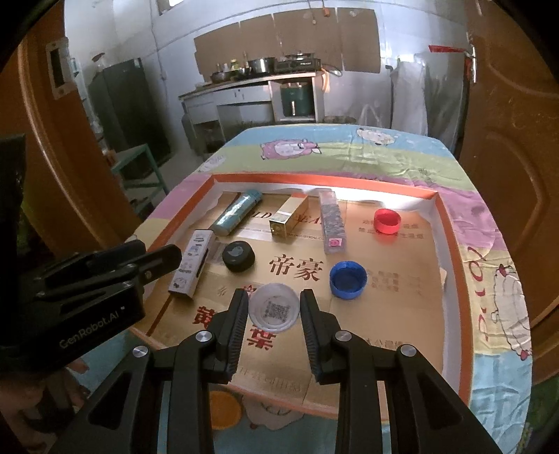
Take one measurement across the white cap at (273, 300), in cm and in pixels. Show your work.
Actual size ≈ 3.0 cm
Edge pixels: (272, 333), (275, 282)
Size in pixels = √((275 - 272)² + (333 - 282)²) = 51 px
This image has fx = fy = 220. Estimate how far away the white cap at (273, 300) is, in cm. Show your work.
Depth = focal length · actual size / size in pixels = 220 · 3.0 / 51 = 12.9 cm
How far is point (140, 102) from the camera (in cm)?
178.9
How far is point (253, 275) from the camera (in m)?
0.195
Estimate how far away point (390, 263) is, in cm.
17.7
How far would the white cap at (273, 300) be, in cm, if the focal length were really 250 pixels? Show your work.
Depth = focal length · actual size / size in pixels = 250 · 3.0 / 51 = 14.7 cm
